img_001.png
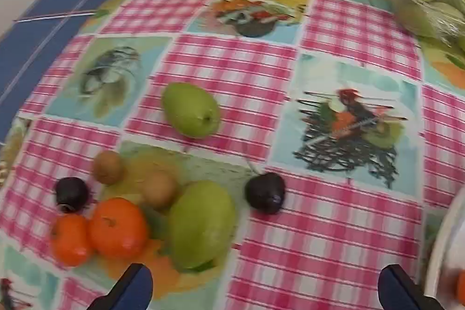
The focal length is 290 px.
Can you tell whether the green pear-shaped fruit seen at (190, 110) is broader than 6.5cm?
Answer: No.
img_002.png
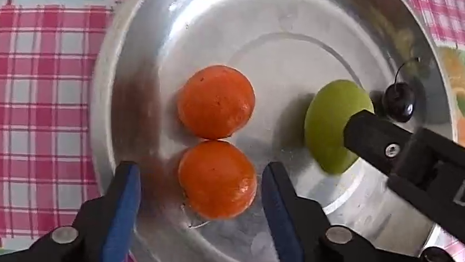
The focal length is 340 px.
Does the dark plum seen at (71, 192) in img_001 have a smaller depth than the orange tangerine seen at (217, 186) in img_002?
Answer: No.
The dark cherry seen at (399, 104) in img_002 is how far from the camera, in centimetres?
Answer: 20.0cm.
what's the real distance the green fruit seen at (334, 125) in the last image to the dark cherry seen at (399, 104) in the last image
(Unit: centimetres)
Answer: 7.4cm.
